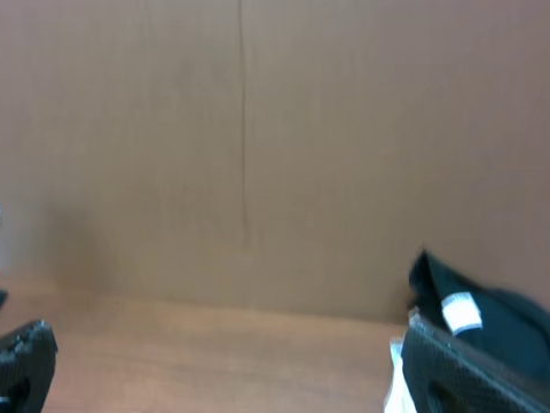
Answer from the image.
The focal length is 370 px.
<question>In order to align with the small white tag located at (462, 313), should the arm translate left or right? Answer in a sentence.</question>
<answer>Horizontally, the small white tag located at (462, 313) is offset from the gripper to the right.</answer>
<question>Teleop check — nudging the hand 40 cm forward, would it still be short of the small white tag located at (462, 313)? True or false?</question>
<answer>false</answer>
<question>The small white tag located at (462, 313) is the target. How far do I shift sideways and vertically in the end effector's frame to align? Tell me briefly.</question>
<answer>Move the gripper 24.2 cm right and 19.1 cm down.</answer>
